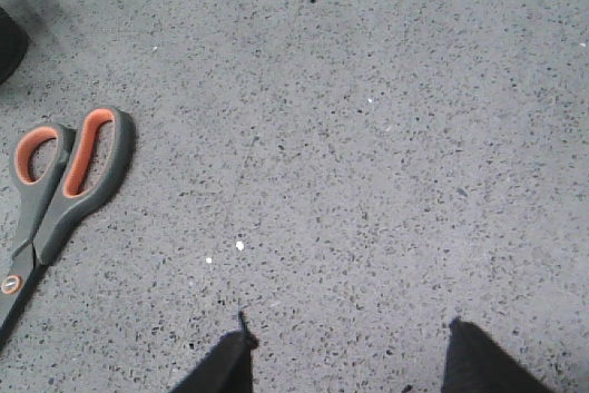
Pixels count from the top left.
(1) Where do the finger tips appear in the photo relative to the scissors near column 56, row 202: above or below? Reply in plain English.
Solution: The finger tips appear below the scissors near column 56, row 202 in the photo.
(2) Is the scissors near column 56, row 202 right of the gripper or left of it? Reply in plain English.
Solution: For alignment with the scissors near column 56, row 202, the direction of travel is left.
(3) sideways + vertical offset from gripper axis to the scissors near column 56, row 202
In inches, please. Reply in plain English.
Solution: The sideways and vertical offset from the gripper's axis to the scissors near column 56, row 202 is 6.5 inches to the left and 1.2 inches down.
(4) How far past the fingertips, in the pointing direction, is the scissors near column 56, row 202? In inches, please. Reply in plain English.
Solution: The approach-axis offset between the TCP and the scissors near column 56, row 202 is 7.9 inches.
